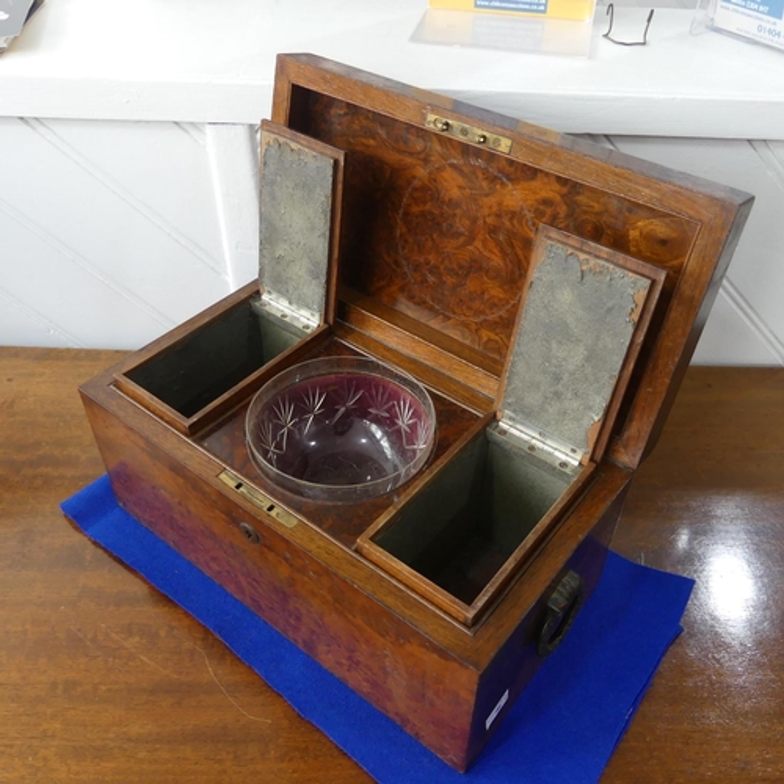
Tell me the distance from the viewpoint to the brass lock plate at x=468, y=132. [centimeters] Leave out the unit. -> 70.8
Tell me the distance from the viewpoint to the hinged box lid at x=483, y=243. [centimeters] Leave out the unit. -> 75.8
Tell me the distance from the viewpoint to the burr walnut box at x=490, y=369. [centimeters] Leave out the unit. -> 77.4
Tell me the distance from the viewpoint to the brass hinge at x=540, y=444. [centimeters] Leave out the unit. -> 72.9
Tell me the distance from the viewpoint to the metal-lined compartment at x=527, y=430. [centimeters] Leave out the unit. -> 73.4
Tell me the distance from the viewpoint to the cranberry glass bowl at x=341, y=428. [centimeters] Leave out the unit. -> 81.8
